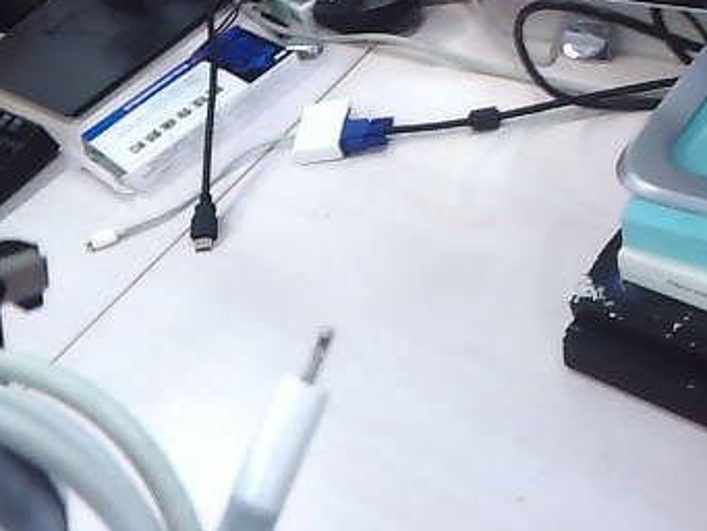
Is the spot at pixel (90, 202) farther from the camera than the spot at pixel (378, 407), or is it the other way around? the spot at pixel (90, 202)
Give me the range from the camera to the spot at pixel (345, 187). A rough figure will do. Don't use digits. seventy-two centimetres
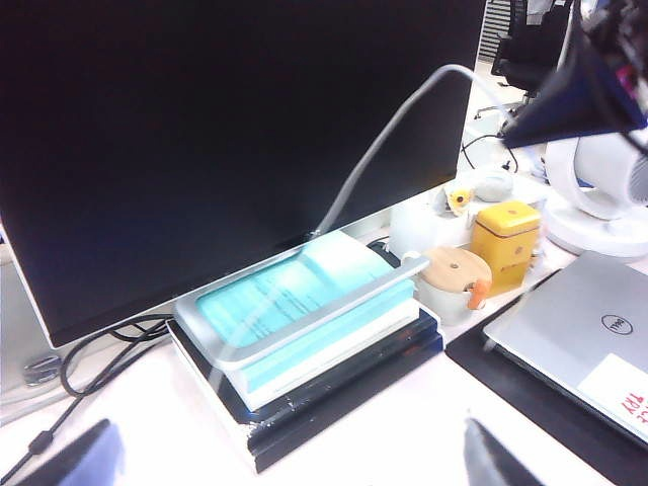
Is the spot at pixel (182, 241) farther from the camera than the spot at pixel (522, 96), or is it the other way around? the spot at pixel (522, 96)
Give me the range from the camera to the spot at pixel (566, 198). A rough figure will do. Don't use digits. eighty-five centimetres
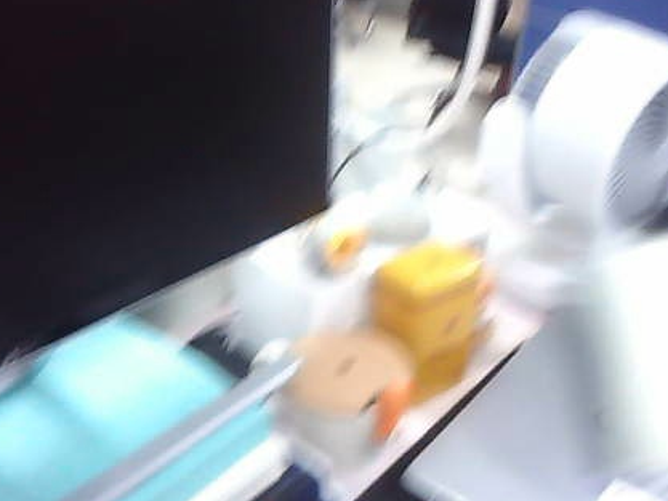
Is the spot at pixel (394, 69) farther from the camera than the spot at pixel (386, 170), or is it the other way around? the spot at pixel (394, 69)
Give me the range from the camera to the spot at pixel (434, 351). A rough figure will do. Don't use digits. sixty-three centimetres
